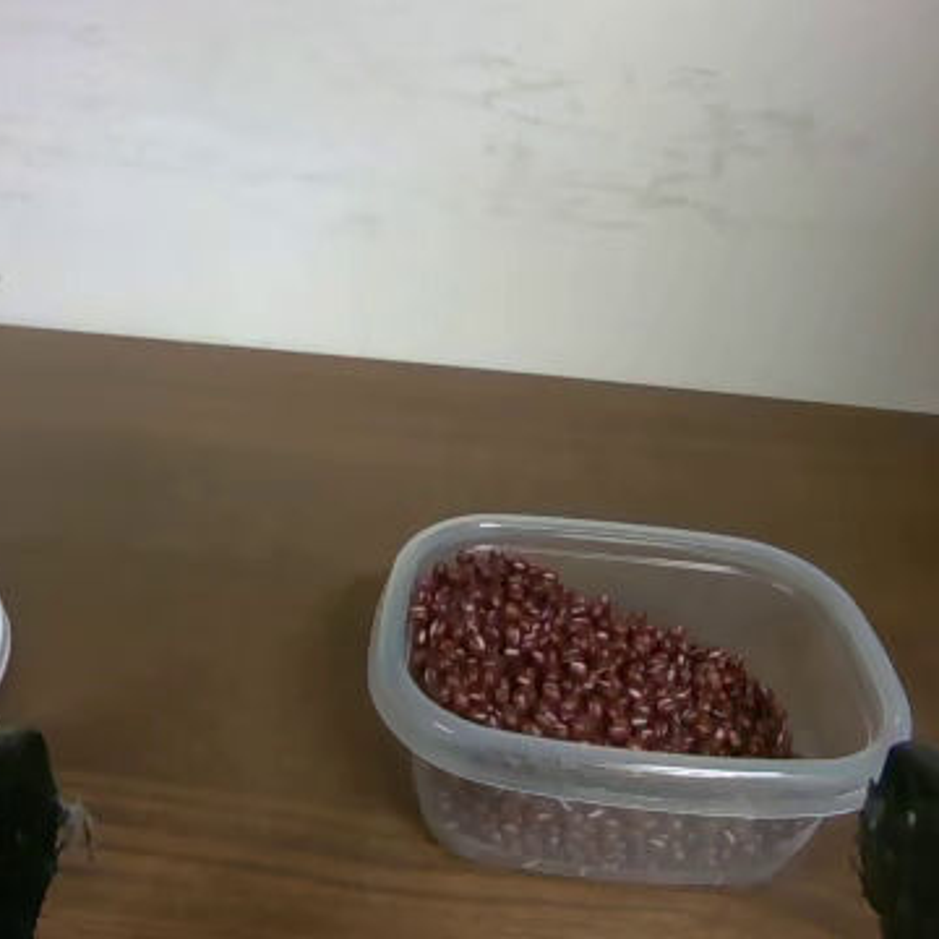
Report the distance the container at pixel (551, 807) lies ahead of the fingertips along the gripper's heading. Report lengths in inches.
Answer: The remaining forward travel before the fingers are even with the container at pixel (551, 807) is 4.3 in.
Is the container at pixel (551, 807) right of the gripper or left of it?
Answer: To center on the container at pixel (551, 807), the arm must translate right.
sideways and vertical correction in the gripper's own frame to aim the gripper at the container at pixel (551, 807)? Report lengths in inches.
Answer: To line the gripper up with the container at pixel (551, 807) in its own frame, it should move 0.9 in right and 4.7 in down.
